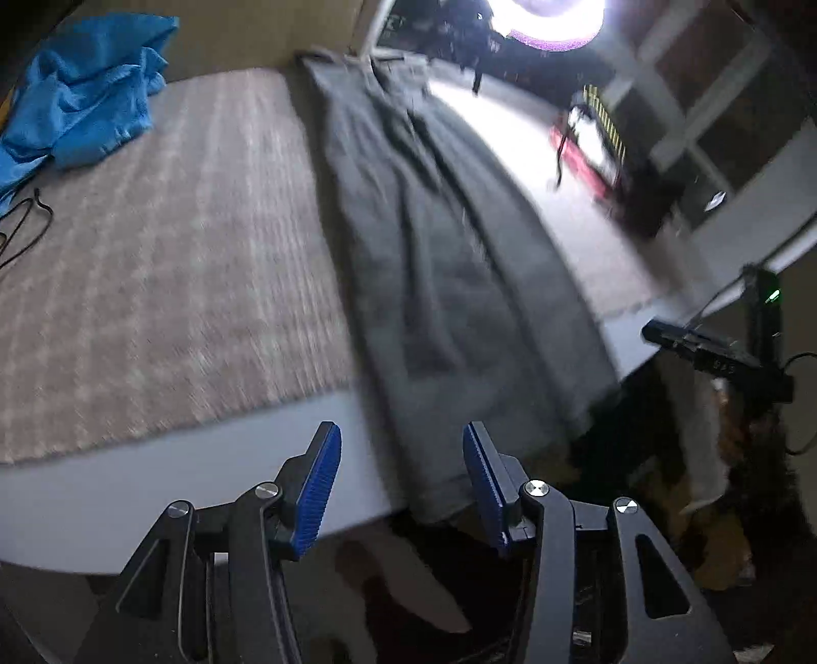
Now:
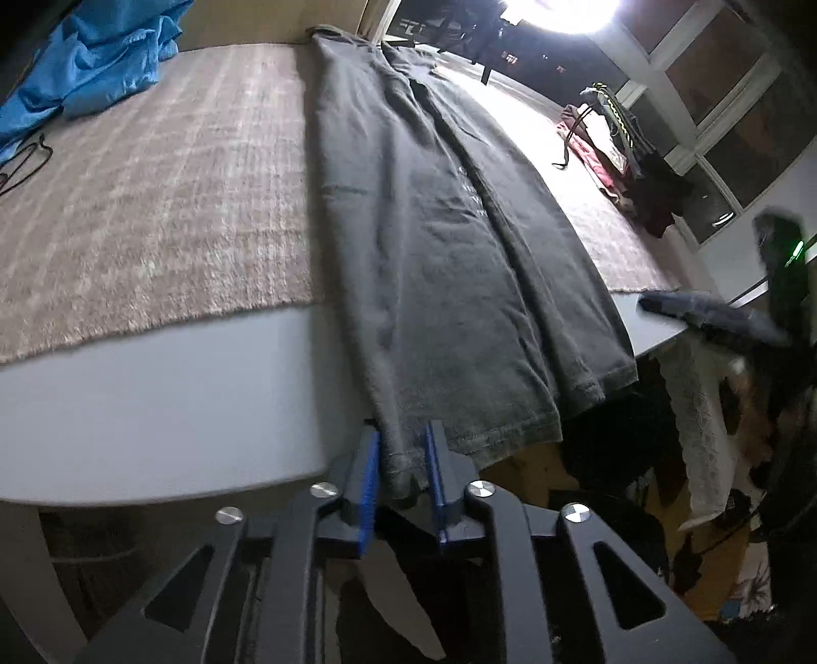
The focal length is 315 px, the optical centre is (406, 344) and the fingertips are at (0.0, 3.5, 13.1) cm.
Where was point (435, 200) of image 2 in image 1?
[446, 262]
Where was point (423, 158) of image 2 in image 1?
[431, 210]
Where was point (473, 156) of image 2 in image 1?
[476, 201]
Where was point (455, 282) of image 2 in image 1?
[470, 343]
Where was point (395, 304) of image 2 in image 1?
[423, 378]
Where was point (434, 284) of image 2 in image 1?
[452, 351]
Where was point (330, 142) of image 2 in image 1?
[347, 203]
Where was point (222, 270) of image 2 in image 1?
[271, 361]
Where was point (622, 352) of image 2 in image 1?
[609, 378]
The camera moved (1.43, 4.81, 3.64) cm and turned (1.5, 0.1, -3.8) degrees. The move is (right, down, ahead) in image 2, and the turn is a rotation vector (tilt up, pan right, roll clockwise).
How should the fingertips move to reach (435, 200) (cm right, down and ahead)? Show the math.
In image 1: (446, 262)
Lens distortion: too large to triangulate
Estimated depth ≈ 21.1 cm
Right of the camera ≈ 2.1 cm
Down from the camera ≈ -10.4 cm
Offset = (right, down, depth) − fingertips = (2.1, -10.4, 21.1) − (0.0, 3.5, 13.1) = (2.1, -13.9, 8.0) cm
Between the fingers? no
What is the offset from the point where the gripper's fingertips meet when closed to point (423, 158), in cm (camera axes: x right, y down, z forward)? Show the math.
In image 1: (431, 210)
Lens distortion: too large to triangulate
Estimated depth ≈ 23.0 cm
Right of the camera ≈ 1.4 cm
Down from the camera ≈ -15.5 cm
Offset = (right, down, depth) − fingertips = (1.4, -15.5, 23.0) − (0.0, 3.5, 13.1) = (1.4, -19.0, 9.9) cm
Between the fingers? no
